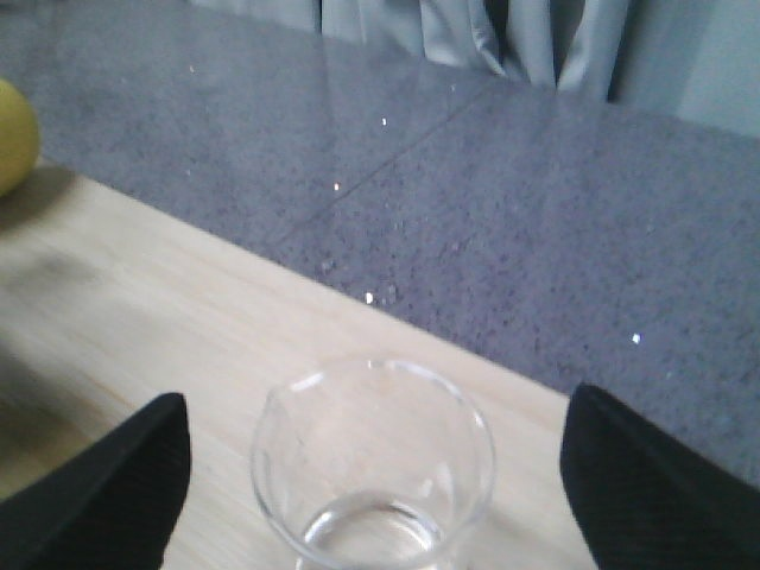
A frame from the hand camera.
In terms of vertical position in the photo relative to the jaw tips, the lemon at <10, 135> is further up.
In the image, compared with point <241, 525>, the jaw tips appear higher.
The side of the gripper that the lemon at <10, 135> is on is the left.
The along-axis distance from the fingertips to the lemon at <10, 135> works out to 7.1 in.
